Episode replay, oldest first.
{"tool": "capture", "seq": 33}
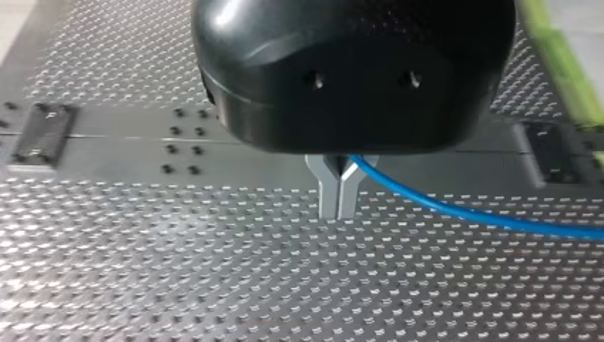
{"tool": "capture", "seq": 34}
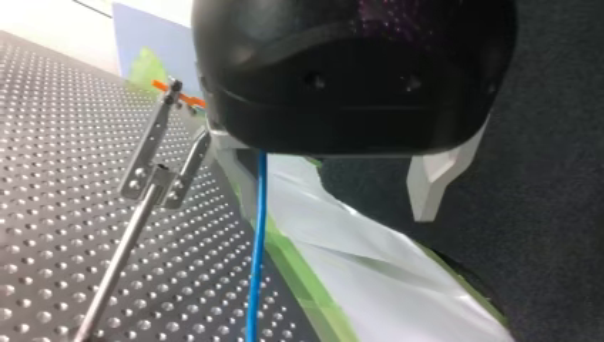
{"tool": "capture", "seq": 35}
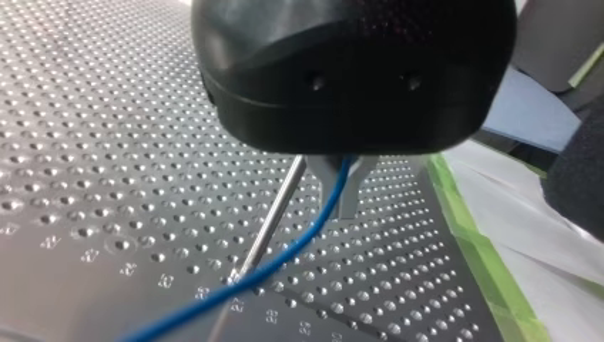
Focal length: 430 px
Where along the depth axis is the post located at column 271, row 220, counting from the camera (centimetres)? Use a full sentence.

From where the picture was taken, the post located at column 271, row 220 is about 23.6 cm away.

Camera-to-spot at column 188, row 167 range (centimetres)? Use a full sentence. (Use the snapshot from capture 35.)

Measured from the camera, the spot at column 188, row 167 is 33.1 cm away.

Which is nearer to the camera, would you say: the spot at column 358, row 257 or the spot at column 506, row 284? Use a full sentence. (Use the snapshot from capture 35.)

From the camera's viewpoint, the closer of the spot at column 358, row 257 and the spot at column 506, row 284 is the spot at column 358, row 257.

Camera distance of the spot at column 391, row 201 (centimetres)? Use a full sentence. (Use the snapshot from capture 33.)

The spot at column 391, row 201 lies at roughly 50.1 cm from the camera.

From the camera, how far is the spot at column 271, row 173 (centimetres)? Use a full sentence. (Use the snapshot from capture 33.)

From where the picture was taken, the spot at column 271, row 173 is about 51.4 cm away.

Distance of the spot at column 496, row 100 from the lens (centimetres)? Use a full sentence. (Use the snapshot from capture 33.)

The spot at column 496, row 100 sits 60.4 cm from the camera.

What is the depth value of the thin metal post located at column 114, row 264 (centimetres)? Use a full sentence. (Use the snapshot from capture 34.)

The z-distance from the camera to the thin metal post located at column 114, row 264 is 23.1 cm.

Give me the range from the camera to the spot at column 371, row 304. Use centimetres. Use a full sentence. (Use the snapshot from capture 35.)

Looking through the camera, the spot at column 371, row 304 is about 28.4 cm away.

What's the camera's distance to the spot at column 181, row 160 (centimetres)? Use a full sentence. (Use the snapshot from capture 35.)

The range from the camera to the spot at column 181, row 160 is 33.6 cm.

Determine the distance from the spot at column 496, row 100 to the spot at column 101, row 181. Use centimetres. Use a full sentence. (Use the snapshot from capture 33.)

The straight-line distance between the spot at column 496, row 100 and the spot at column 101, row 181 is 52.1 cm.

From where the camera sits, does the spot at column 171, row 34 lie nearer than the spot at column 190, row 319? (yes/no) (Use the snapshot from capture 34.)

No

